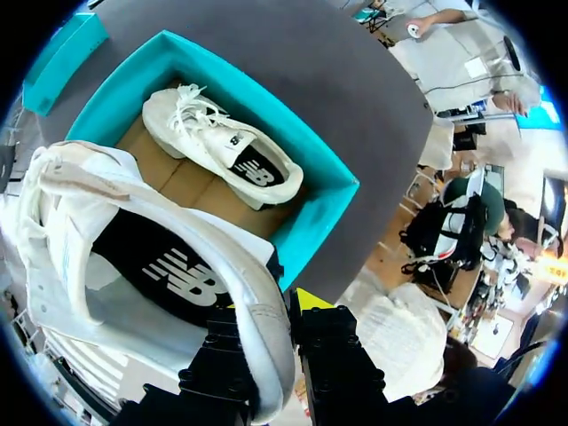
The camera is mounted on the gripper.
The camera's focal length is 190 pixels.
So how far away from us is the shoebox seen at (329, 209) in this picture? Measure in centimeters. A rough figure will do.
about 24 centimeters
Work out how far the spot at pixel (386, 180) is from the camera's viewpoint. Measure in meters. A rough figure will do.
about 0.42 meters
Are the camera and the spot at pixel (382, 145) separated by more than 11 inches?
yes
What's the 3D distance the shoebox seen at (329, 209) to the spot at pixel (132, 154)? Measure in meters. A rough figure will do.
about 0.35 meters
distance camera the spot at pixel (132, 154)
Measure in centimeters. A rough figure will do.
about 25 centimeters
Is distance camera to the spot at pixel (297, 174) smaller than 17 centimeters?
no
